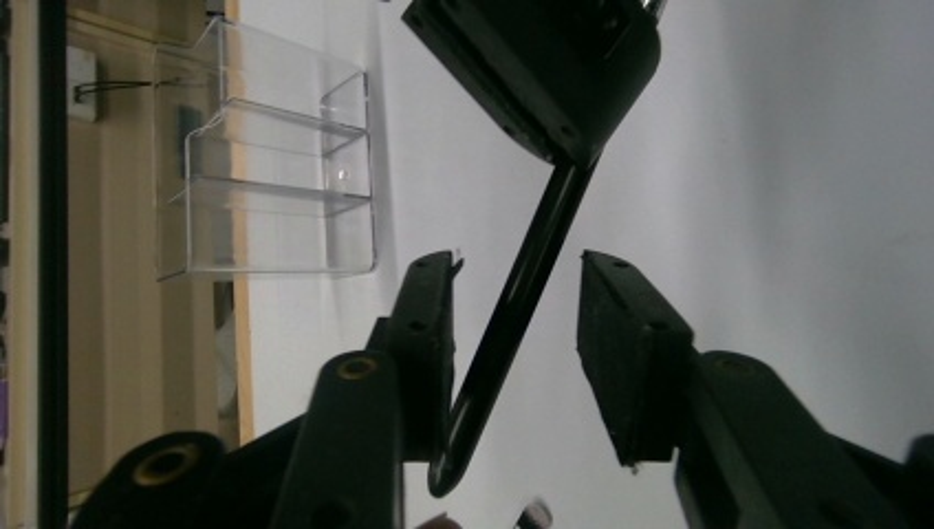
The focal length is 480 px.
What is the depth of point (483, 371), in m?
0.094
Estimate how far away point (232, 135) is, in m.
0.230
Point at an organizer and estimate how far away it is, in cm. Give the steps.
Location: (263, 197)
Edge pixels: (258, 32), (266, 272)
Apparent size = √((266 - 258)² + (272 - 32)²) = 240 px
Physical size ≈ 12.5 cm
Distance from the camera = focal length · physical size / apparent size = 480 · 12.5 / 240 = 25.0 cm
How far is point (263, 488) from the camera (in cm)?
6.2
